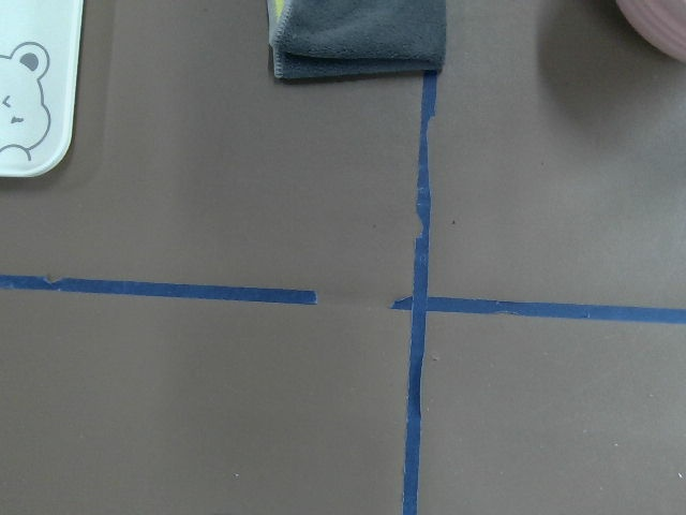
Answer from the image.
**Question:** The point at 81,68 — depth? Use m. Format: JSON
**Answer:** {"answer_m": 0.37}

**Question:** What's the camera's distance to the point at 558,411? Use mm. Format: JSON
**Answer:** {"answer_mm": 333}

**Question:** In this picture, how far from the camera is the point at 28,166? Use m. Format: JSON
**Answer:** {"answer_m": 0.36}

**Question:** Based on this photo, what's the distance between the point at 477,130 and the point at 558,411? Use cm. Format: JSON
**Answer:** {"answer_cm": 20}

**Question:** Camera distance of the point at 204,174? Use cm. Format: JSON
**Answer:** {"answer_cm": 36}

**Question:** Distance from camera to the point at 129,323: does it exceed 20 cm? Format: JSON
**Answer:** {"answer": true}

